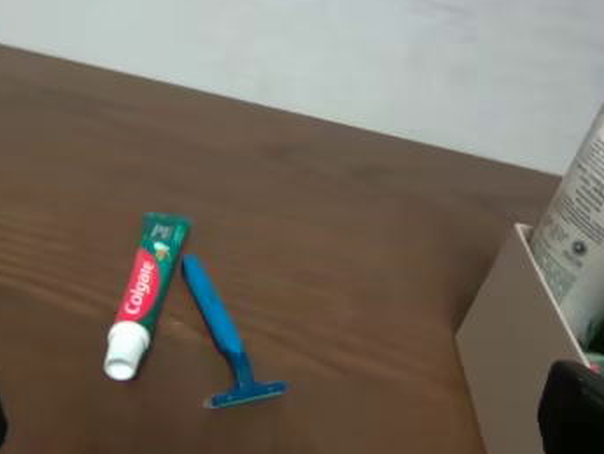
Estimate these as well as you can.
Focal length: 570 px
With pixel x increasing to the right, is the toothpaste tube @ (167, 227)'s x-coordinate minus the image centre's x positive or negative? negative
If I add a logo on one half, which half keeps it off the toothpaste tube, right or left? right
